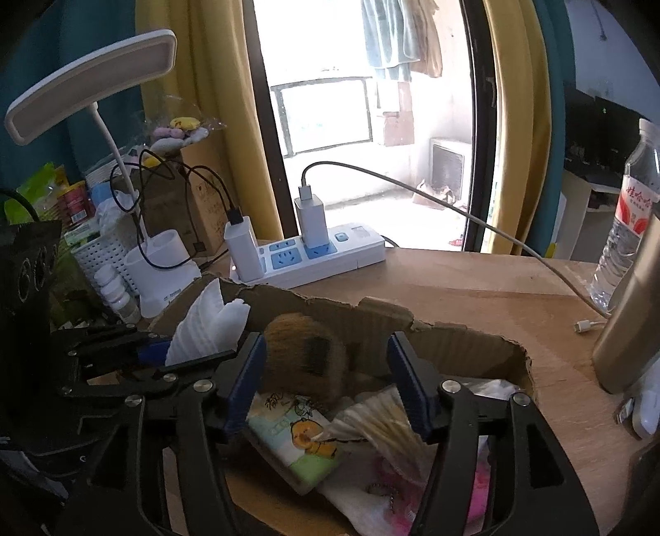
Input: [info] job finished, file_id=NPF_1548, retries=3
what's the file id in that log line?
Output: NPF_1548
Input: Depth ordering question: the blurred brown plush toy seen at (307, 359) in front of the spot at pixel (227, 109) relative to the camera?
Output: yep
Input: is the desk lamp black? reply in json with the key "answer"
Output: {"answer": "no"}
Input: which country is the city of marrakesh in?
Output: morocco
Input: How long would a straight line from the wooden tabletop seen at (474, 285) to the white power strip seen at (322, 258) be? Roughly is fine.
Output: Close to 7 in.
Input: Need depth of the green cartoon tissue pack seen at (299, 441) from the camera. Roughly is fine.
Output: It's roughly 5 in from the lens.
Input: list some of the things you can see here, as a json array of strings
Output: ["desk lamp", "power strip", "chargers", "cables", "cardboard box", "plastic bottle", "metal tumbler", "curtains", "robot grippers"]
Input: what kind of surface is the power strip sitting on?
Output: a wooden tabletop
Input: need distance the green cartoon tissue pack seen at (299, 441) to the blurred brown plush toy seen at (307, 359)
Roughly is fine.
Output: 2 in
